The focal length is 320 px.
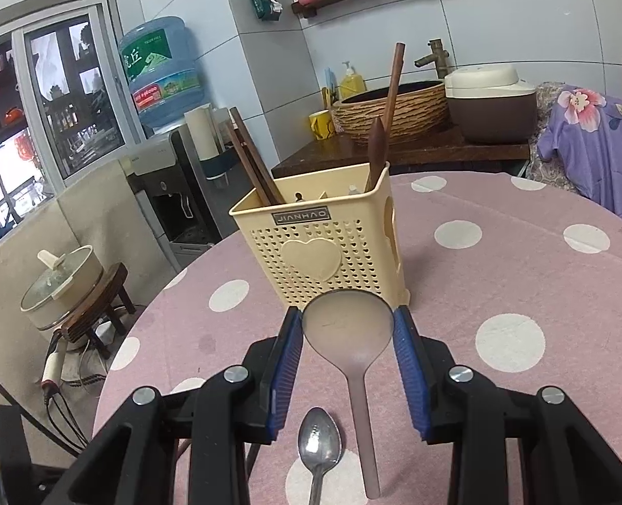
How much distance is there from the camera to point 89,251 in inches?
29.33

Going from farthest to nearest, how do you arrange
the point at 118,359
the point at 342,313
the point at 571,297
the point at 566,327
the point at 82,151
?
the point at 82,151
the point at 118,359
the point at 571,297
the point at 566,327
the point at 342,313

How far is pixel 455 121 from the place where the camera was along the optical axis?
2.230ft

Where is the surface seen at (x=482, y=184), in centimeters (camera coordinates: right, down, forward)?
(30.4, -12.0, 49.2)

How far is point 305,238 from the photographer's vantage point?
0.273 m

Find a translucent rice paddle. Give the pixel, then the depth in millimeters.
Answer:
[348,330], 127 millimeters

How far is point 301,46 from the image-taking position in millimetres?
1118

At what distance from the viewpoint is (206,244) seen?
1096 millimetres

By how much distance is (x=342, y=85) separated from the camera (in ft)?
3.687

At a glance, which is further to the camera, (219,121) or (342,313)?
(219,121)

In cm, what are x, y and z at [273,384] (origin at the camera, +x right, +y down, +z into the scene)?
(-1.1, 3.7, 8.2)

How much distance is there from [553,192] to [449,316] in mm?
317

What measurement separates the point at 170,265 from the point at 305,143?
2.501 feet

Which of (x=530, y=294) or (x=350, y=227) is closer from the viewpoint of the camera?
(x=350, y=227)

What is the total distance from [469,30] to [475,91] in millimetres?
530

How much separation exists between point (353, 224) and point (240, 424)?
0.194 meters

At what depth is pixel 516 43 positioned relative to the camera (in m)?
0.749

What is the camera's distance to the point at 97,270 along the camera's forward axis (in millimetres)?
710
